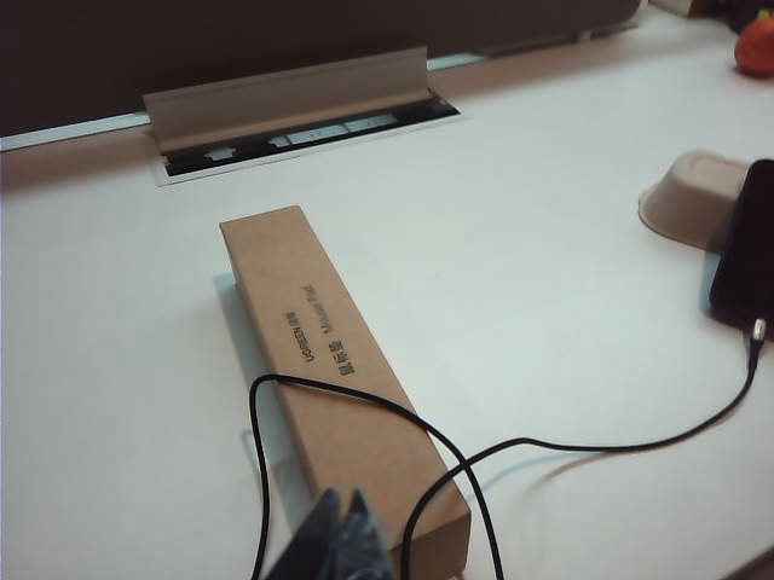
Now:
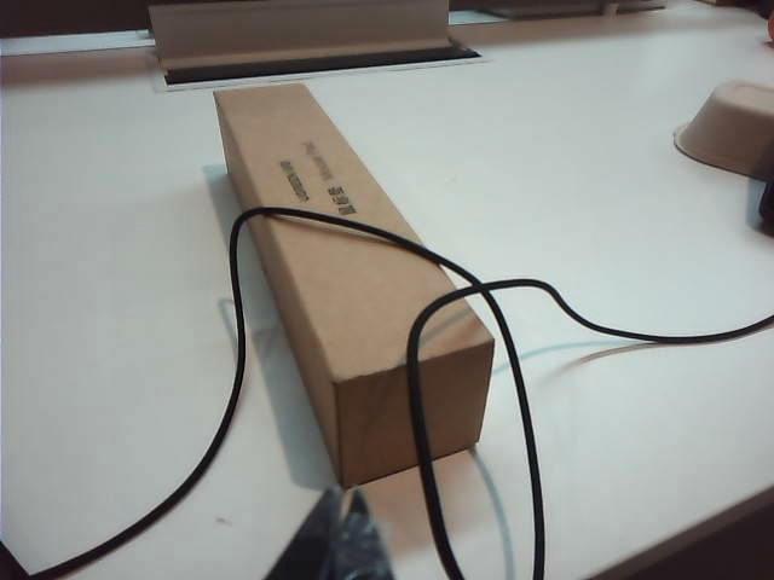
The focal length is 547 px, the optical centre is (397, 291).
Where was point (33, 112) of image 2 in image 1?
[48, 220]
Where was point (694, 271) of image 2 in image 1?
[649, 366]
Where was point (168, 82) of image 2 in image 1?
[170, 173]
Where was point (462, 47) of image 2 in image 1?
[442, 101]
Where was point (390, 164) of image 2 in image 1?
[379, 260]
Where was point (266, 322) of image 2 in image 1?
[284, 453]
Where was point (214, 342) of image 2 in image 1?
[241, 478]
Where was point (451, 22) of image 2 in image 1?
[430, 68]
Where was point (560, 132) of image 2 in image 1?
[534, 206]
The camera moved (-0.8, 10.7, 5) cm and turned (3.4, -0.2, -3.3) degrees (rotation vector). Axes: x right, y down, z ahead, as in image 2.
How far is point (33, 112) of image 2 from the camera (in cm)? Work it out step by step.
Same point in image 1: (48, 220)
Lens distortion: small
Without the rotation = (48, 220) rotated by (-3.4, 0.2, 3.3) degrees = (57, 233)
Parallax in y = 233 - 112 = 121 px
Pixels from centre = 233 - 291 = -58 px
Depth = (focal length * move down - pixels from centre * move ahead) / parallax = (547 * 10.7 - (-58) * 5) / 121 = (5852.9 - (-290)) / 121 = 6142.9 / 121 = 50.8 cm
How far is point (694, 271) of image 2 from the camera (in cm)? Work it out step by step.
Same point in image 1: (649, 366)
Lens distortion: small
Without the rotation = (649, 366) rotated by (-3.4, 0.2, 3.3) degrees = (648, 414)
Parallax in y = 414 - 271 = 143 px
Pixels from centre = 414 - 291 = 123 px
Depth = (focal length * move down - pixels from centre * move ahead) / parallax = (547 * 10.7 - 123 * 5) / 143 = (5852.9 - 615) / 143 = 5237.9 / 143 = 36.6 cm
